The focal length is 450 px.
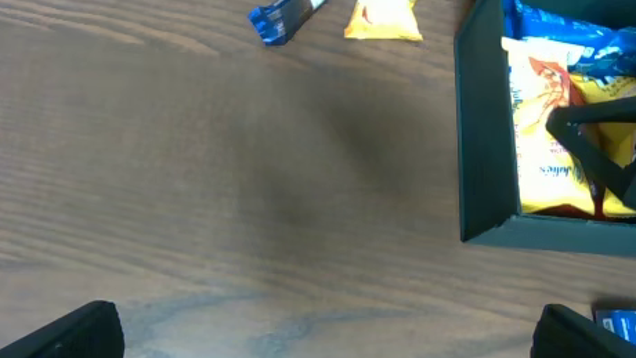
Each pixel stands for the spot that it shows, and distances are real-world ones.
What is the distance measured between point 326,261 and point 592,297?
195mm

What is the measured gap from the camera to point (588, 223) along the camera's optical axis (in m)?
0.256

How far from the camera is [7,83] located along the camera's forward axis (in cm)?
34.5

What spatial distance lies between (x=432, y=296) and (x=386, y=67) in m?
0.187

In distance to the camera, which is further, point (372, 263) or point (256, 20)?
point (256, 20)

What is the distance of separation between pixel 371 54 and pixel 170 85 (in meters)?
0.166

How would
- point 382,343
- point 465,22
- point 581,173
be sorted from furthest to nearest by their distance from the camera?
point 465,22, point 382,343, point 581,173

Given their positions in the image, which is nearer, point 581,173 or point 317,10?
point 581,173

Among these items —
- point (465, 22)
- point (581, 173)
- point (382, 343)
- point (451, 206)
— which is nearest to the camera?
point (581, 173)

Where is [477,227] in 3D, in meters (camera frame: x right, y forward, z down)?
(0.109, 0.306, 0.033)

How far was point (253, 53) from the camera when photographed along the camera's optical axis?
36.9 centimetres

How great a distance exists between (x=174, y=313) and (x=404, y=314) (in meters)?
0.155

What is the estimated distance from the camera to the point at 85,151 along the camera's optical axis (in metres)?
0.332

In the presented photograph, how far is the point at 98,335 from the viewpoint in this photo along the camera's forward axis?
0.089m

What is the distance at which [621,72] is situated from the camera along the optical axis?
13.19 inches

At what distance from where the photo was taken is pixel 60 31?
363mm

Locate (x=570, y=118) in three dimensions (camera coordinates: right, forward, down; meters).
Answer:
(0.157, 0.274, -0.038)

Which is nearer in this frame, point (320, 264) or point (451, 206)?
point (320, 264)

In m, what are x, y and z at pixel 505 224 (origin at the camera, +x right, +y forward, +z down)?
(0.114, 0.270, 0.028)

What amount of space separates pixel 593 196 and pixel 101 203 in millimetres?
341

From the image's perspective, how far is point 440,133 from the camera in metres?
0.357

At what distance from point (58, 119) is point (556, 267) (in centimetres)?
38.8

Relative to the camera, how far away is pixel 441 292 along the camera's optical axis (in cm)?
31.7
